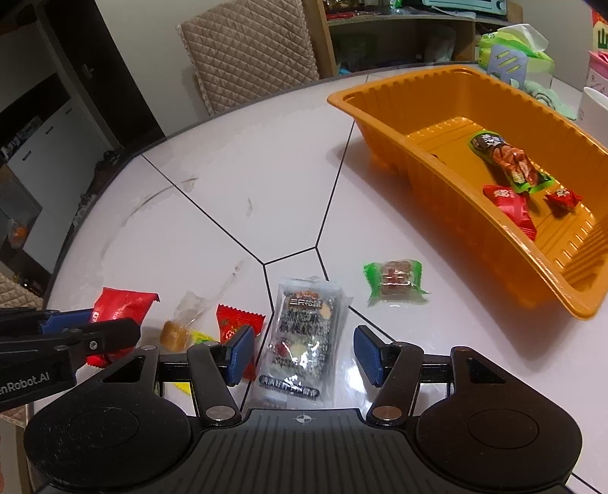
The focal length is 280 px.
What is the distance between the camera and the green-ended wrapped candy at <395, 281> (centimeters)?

17.8

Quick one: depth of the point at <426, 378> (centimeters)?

8.3

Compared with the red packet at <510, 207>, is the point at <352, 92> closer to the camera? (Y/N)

N

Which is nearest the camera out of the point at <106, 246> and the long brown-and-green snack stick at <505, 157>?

long brown-and-green snack stick at <505, 157>

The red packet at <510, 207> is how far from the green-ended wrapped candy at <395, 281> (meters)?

0.116

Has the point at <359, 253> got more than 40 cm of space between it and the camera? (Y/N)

N

